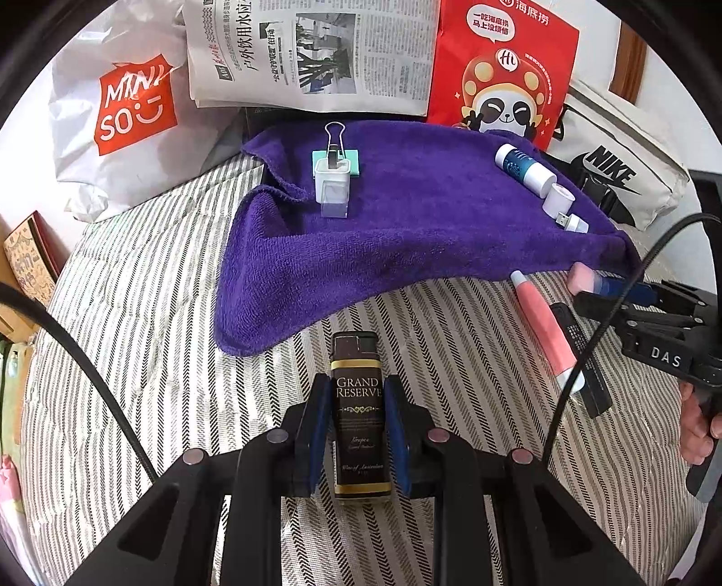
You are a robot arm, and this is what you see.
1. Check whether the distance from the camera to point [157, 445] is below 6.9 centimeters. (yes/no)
No
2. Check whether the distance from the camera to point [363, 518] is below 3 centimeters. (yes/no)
No
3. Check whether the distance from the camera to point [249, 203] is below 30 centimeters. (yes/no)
Yes
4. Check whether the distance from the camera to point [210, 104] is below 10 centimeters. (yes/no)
No
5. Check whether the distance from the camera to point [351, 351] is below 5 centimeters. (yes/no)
No
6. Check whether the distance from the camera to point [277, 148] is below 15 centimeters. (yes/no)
No
